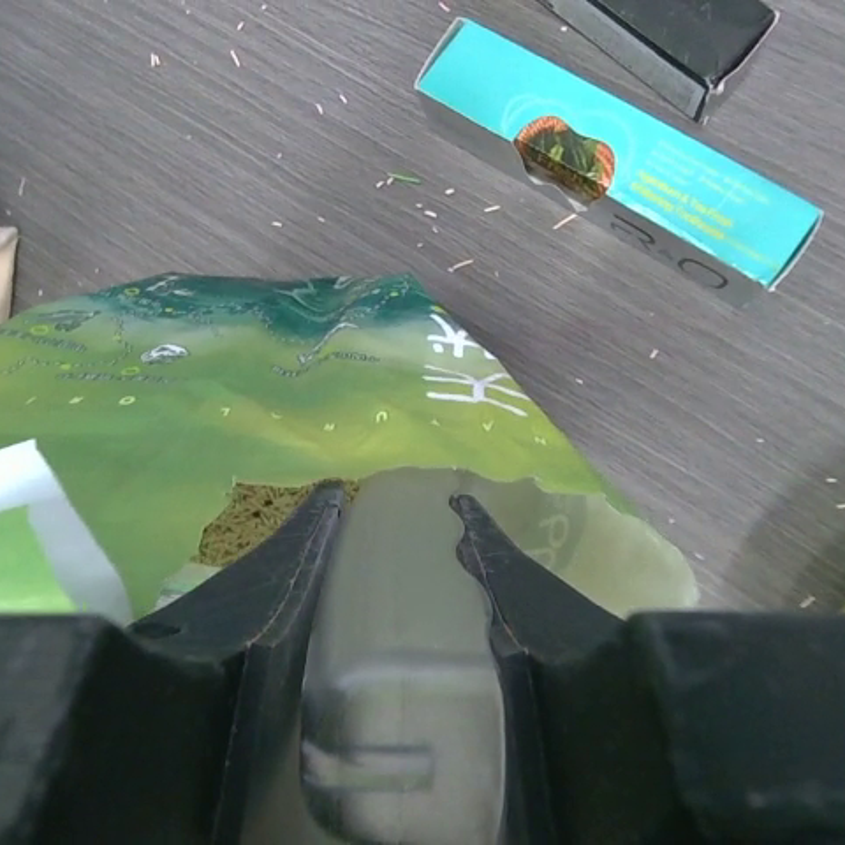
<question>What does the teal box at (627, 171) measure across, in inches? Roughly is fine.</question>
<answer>2 in</answer>
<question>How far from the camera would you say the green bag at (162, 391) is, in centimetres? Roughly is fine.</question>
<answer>19 cm</answer>
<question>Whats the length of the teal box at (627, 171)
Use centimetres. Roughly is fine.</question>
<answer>19 cm</answer>
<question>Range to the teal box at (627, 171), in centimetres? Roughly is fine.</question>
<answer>30 cm</answer>
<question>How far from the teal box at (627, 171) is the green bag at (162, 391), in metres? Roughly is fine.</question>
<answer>0.23 m</answer>
